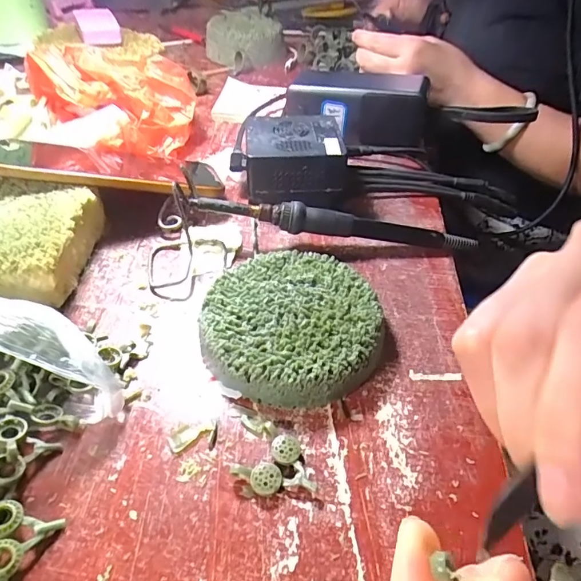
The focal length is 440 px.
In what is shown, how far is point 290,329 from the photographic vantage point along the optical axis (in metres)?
0.238

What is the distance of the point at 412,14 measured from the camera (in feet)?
1.962

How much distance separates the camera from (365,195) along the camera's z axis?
0.376 metres

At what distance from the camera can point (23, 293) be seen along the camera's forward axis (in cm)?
25.8

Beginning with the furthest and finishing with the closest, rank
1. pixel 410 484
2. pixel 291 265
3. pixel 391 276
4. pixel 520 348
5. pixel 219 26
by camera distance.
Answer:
pixel 219 26, pixel 391 276, pixel 291 265, pixel 410 484, pixel 520 348

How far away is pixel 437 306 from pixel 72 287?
23.4 centimetres

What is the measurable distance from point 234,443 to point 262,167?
0.669 ft

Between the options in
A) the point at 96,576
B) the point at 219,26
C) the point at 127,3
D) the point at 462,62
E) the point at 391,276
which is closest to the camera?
the point at 96,576

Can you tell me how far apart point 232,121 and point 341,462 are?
38.9cm

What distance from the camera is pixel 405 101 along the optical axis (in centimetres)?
39.4

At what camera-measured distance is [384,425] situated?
224mm

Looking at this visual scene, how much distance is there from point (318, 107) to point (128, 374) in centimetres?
30.6

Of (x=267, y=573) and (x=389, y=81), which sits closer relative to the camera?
(x=267, y=573)

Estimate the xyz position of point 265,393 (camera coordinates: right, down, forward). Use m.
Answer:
(-0.013, 0.052, 0.224)

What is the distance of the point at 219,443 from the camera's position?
0.705 feet

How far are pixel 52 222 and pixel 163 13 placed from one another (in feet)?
2.213

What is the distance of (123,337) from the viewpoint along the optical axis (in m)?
0.261

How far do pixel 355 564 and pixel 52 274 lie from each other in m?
0.220

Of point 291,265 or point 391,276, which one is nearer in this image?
point 291,265

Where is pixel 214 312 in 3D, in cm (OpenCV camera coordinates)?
(-4.2, 1.2, 24.7)

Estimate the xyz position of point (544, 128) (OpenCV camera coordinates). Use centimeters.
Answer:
(27.0, -17.2, 46.8)

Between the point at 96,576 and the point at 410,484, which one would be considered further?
the point at 410,484

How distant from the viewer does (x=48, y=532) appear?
183mm
